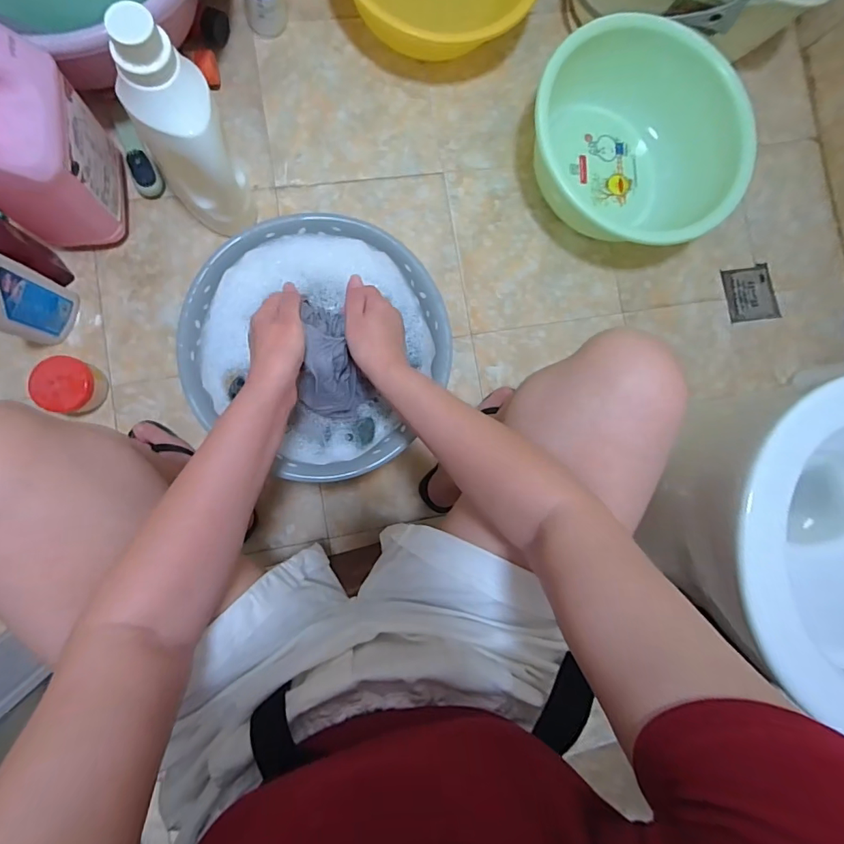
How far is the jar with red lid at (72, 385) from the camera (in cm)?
60.5
